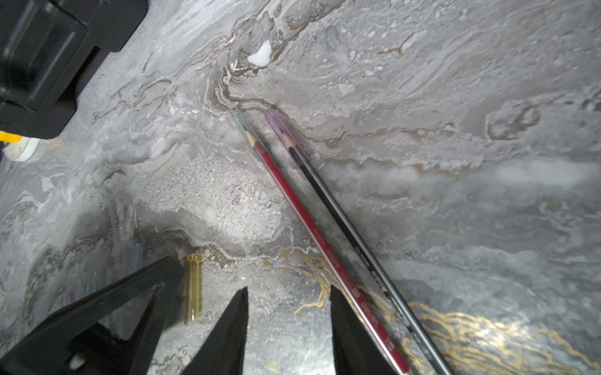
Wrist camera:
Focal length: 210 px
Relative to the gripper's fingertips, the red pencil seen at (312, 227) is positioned 13 mm right, 4 mm up and 46 mm forward.
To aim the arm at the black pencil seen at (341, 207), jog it 30 mm right and 16 mm up.
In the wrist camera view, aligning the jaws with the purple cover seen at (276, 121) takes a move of 11 mm left and 58 mm up.
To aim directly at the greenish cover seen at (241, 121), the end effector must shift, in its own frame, up.
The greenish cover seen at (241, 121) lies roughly 125 mm from the fingertips.
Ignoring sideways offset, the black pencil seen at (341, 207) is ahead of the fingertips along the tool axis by 50 mm.
